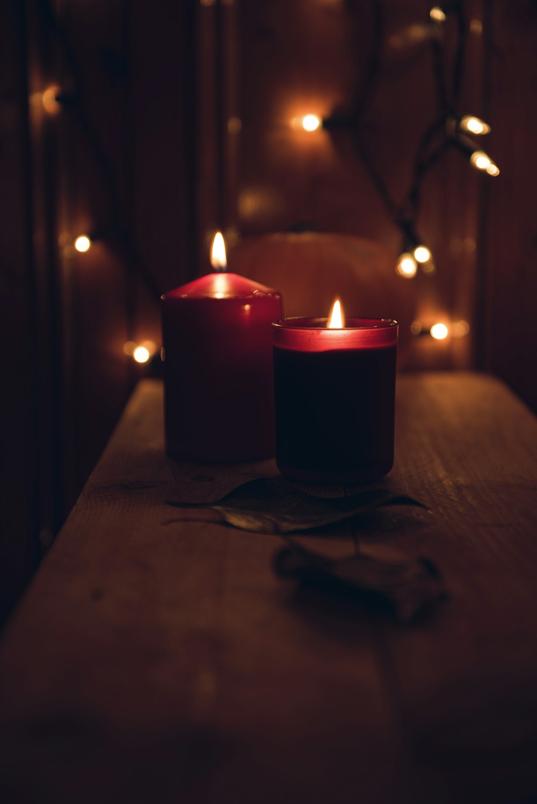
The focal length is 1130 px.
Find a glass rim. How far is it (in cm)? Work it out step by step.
Position in the image: (324, 318)
Edges: (273, 323), (398, 323)
Size in the image = 398 - 273 = 125 px
Actual size: about 7.6 cm
Depth = focal length * actual size / size in the image = 1130 * 7.6 / 125 = 68.7 cm
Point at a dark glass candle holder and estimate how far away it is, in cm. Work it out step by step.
Position in the image: (334, 400)
Edges: (334, 483), (335, 329)
Size in the image = sqrt((335 - 334)^2 + (483 - 329)^2) = 154 px
Actual size: about 8.9 cm
Depth = focal length * actual size / size in the image = 1130 * 8.9 / 154 = 65.3 cm
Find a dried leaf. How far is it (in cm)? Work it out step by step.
Position in the image: (292, 506)
Edges: (169, 504), (420, 504)
Size in the image = 420 - 169 = 251 px
Actual size: about 13.4 cm
Depth = focal length * actual size / size in the image = 1130 * 13.4 / 251 = 60.3 cm
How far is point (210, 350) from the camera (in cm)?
69.6
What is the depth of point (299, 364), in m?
0.65
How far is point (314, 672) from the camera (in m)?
0.46
